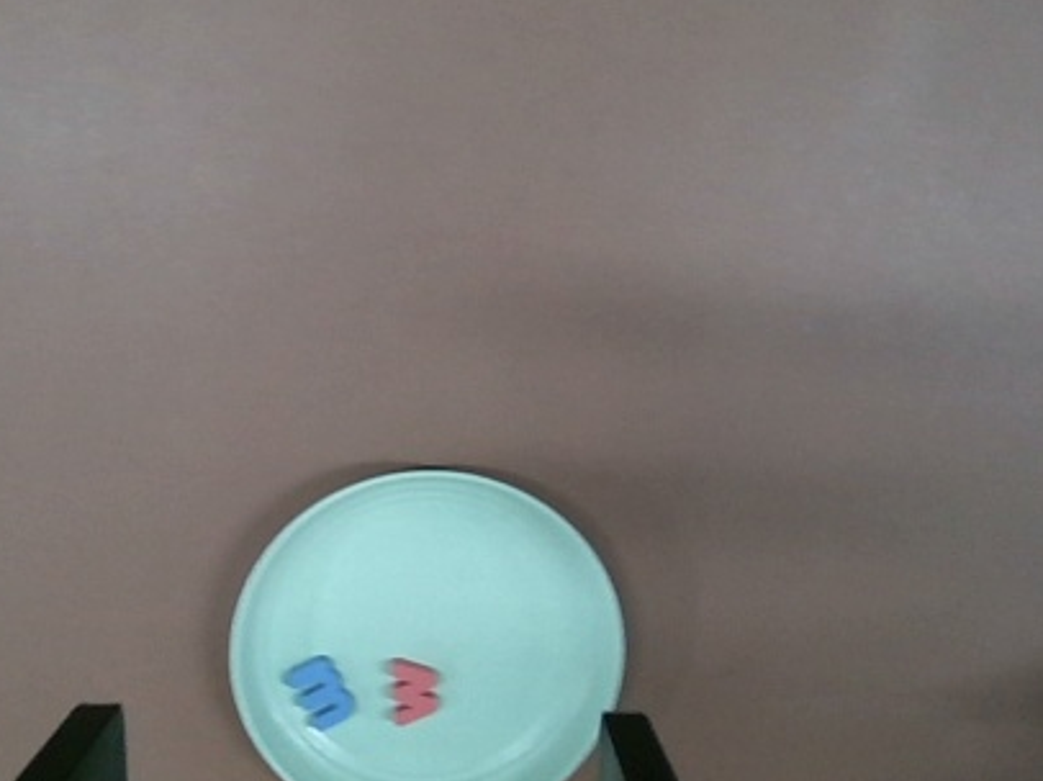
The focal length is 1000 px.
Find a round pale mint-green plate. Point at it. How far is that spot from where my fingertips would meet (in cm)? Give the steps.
Where the fingertips would meet: pixel (361, 777), depth ≈ 16.4 cm
Round pale mint-green plate: pixel (425, 653), depth ≈ 52.9 cm
Forward = object depth - fingertip depth = 52.9 - 16.4 = 36.5 cm
Right of the fingertips ≈ 1.1 cm
Down from the fingertips ≈ 7.2 cm
Total distance = sqrt(forward^2 + right^2 + down^2) = sqrt(36.5^2 + 1.1^2 + 7.2^2) = 37.2 cm
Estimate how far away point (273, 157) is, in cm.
48.3
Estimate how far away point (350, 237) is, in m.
0.492
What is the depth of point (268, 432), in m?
0.508
